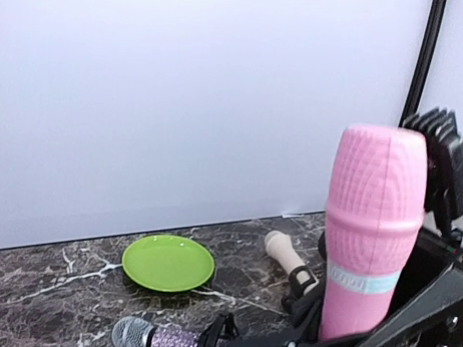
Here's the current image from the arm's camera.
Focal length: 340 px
Seen from the camera, does reaching the beige microphone at pixel (278, 242) from its left put the hand between the glittery purple microphone at pixel (137, 337) and the beige microphone at pixel (278, 242)?
Yes
If a robot asked for the rightmost of the beige microphone at pixel (278, 242) and the glittery purple microphone at pixel (137, 337) picked the beige microphone at pixel (278, 242), did it make a mistake?
No
Suppose a robot must pull the green plate at pixel (162, 262), not push it, so it ends up further off-centre in the image. Which side of the green plate at pixel (162, 262) should the gripper hold, left or right?
Left
Suppose the lens faces north horizontally: is the green plate at pixel (162, 262) more to the west or east of the image centre?
West
If pixel rows were numbered from the bottom of the photo upward, which of the beige microphone at pixel (278, 242) or the glittery purple microphone at pixel (137, 337) would sit on a lower-numbered row?
The glittery purple microphone
